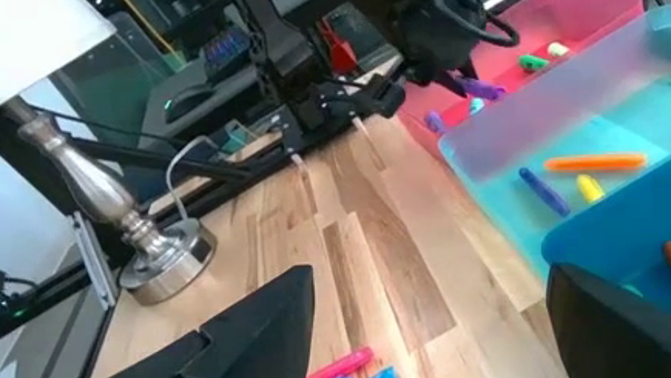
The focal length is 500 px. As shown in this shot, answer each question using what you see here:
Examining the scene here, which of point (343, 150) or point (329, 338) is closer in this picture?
point (329, 338)

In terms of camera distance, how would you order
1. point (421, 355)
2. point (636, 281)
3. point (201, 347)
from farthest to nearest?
point (421, 355)
point (636, 281)
point (201, 347)

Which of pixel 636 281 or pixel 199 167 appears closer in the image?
pixel 636 281

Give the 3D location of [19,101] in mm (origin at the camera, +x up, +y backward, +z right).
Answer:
(98, -595, -349)

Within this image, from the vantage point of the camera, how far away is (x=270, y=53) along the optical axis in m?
0.681

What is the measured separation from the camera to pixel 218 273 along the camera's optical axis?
63.4 cm

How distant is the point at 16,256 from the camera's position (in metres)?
3.107

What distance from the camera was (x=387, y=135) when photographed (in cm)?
67.9

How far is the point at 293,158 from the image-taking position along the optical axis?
76.4 centimetres

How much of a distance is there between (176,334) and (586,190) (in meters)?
0.454

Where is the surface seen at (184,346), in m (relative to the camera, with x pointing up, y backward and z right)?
(-0.022, -0.071, -0.021)

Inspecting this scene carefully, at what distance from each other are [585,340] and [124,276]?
0.692m

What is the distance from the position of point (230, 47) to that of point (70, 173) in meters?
0.760

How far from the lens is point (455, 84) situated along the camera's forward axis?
0.528 meters

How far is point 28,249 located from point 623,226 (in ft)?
11.685

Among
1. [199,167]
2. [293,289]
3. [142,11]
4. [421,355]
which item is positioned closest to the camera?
[293,289]

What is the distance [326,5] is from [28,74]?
0.694 meters

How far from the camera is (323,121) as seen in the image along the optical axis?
0.770m

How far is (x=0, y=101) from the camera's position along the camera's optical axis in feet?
1.652

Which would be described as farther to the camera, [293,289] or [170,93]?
[170,93]

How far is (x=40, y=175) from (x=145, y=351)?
30.7 centimetres

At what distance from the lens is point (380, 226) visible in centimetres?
52.7

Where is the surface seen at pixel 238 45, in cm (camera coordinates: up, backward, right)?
(35.3, -126.5, -23.4)
